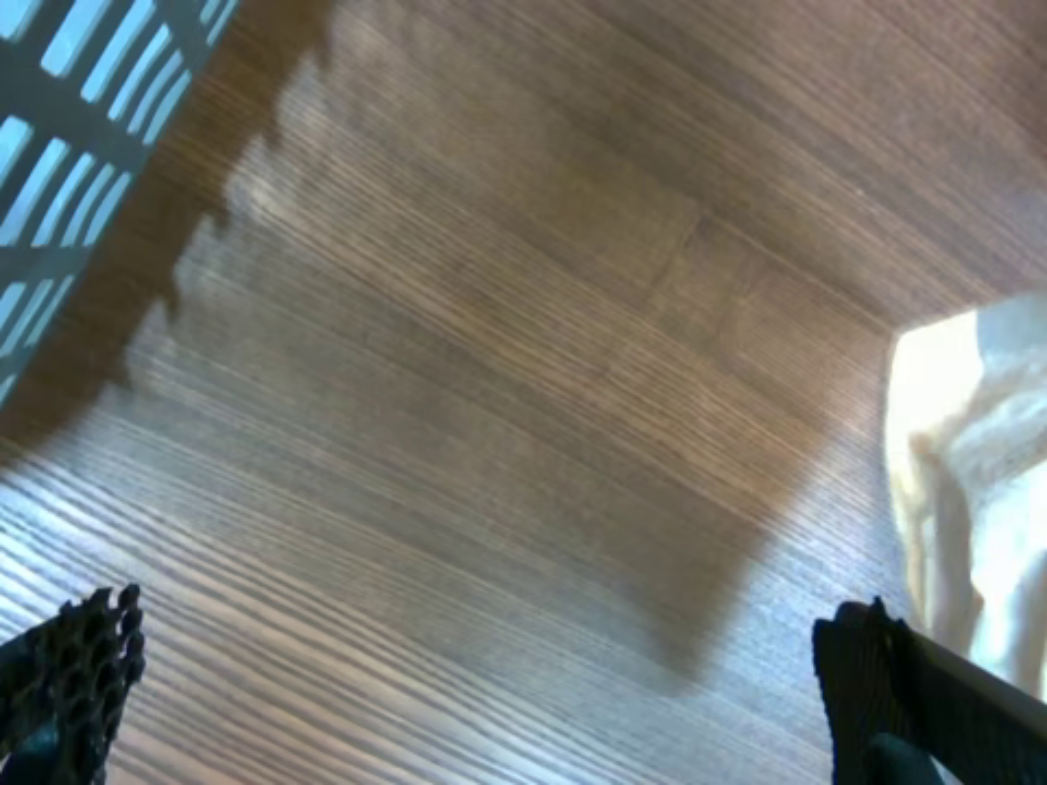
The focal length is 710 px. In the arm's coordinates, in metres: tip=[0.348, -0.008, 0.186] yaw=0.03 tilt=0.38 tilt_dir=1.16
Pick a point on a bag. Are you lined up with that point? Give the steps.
Bag: at (1037, 491)
Spot straight below the gripper: (389, 419)
Gap right in the image ≈ 0.315 m
Gap up in the image ≈ -0.040 m
Image right, in the arm's axes = (cos(yaw), sin(yaw)) = (cos(0.03), sin(0.03)) = (1.000, 0.030)
Image up, in the arm's axes = (-sin(yaw), cos(yaw)) = (-0.030, 1.000)
Move = gap right * image right + gap up * image up = 0.315 * (1.000, 0.030) + (-0.040) * (-0.030, 1.000) = (0.316, -0.031) m
New position = tip + move = (0.348, -0.008) + (0.316, -0.031) = (0.664, -0.039) m
Length of the move = sqrt(0.316^2 + (-0.031)^2) = 0.318 m
Lined up (within 0.02 m)? 0.318 >= 0.02, so no
